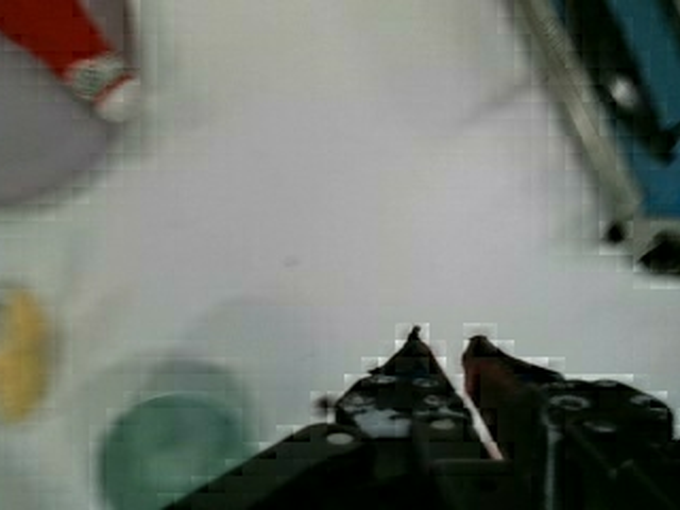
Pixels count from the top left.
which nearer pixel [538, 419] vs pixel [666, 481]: pixel [666, 481]
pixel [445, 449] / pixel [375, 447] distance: 0.4 in
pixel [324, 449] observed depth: 4.1 in
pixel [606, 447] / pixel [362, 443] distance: 1.6 in
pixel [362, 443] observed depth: 4.3 in
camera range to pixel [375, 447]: 4.2 in
